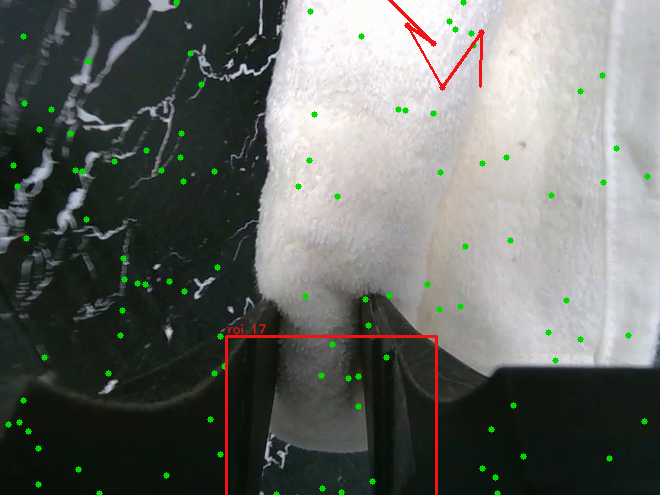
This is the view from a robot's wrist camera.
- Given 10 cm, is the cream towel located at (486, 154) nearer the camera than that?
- No
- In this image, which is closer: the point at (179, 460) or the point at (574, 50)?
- The point at (179, 460)
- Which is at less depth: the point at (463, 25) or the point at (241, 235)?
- The point at (463, 25)
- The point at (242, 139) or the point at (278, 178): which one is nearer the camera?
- The point at (278, 178)
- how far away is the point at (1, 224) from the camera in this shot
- Approximately 29.4 cm
